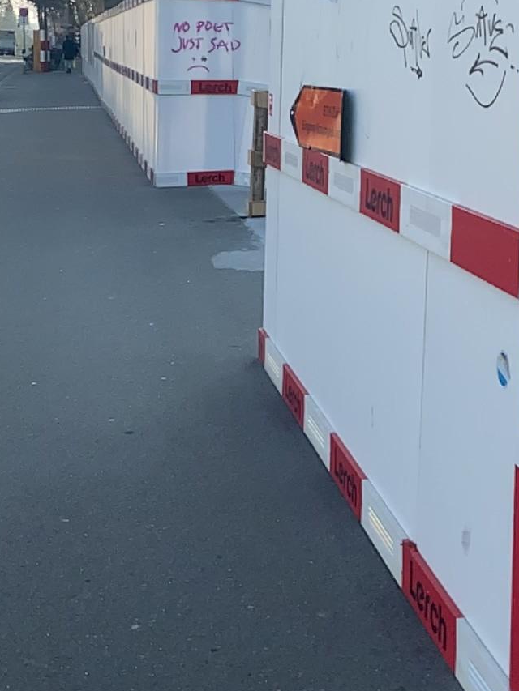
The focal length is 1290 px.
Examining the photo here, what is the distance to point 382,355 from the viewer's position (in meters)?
3.95

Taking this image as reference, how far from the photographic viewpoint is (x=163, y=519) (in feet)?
14.0

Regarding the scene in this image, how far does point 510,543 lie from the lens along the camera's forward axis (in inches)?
108

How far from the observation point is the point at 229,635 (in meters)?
3.48

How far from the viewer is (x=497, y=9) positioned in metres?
2.89

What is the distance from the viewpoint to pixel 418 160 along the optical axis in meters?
3.50

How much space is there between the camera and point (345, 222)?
4.36m

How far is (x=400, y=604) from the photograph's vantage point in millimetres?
3591
